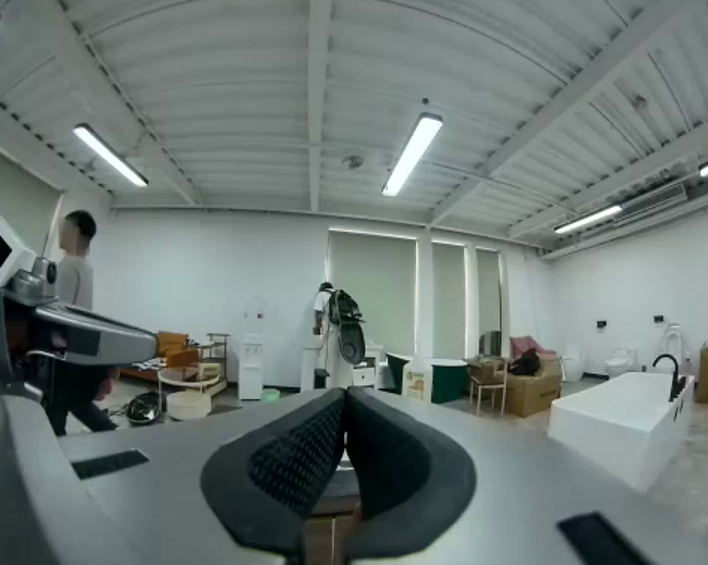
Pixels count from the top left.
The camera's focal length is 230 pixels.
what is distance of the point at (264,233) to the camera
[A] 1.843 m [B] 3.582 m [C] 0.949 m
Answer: [B] 3.582 m
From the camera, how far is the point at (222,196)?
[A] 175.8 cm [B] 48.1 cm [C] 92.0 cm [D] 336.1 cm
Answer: [D] 336.1 cm
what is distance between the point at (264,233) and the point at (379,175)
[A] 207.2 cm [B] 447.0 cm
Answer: [A] 207.2 cm
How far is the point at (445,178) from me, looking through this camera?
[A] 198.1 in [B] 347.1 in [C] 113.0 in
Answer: [C] 113.0 in
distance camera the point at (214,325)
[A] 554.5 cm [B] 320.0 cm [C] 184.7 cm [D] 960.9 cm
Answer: [B] 320.0 cm
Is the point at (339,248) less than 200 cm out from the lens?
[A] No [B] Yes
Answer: [A] No
